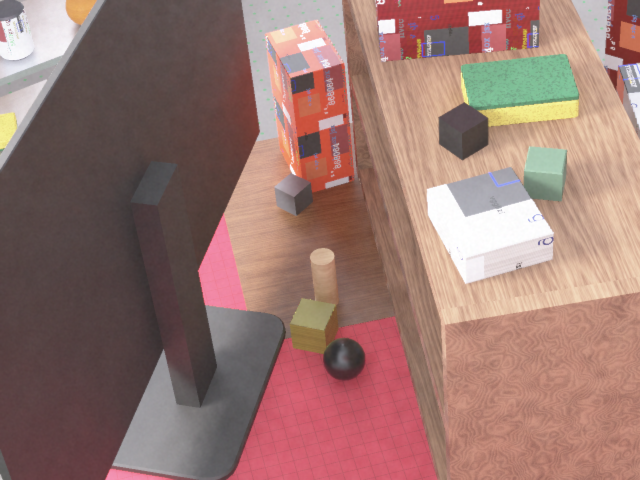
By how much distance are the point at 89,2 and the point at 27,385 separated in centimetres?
214.4

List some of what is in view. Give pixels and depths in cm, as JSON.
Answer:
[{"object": "ball", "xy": [344, 359], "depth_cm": 145.2}]

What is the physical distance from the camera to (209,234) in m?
1.506

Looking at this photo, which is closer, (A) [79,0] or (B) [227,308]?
(B) [227,308]

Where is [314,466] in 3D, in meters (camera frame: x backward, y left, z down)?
(-1.407, 0.005, 0.215)

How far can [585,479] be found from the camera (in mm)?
1302

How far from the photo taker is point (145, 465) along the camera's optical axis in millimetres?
1412

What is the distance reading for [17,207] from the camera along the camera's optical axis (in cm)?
106.9

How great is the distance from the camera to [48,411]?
3.825 feet

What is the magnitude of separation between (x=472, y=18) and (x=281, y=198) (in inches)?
15.29

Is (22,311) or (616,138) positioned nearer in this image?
(22,311)

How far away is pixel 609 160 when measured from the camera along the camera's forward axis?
4.137ft

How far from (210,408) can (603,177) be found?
1.509ft

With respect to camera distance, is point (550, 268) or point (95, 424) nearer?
point (550, 268)

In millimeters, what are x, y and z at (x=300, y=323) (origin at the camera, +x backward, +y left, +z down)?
(-1492, 20, 84)

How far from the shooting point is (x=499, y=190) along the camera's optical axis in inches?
47.22

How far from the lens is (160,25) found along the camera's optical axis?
1.303 m

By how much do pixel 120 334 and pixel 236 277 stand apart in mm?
317
